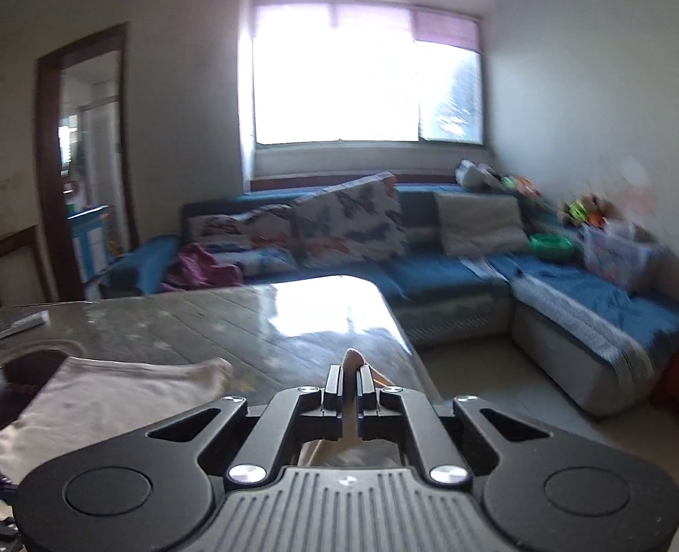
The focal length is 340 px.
> Camera distance of the doorway at (85, 165) (meters)?
3.09
> please estimate depth for the point at (271, 39)
(in meters)
2.30
> What is the distance between the camera and the blue corner sofa at (440, 271) (meters)?
1.67
> How much is the distance from the blue corner sofa at (440, 271) to the doorway at (85, 165) (meters)?
4.05
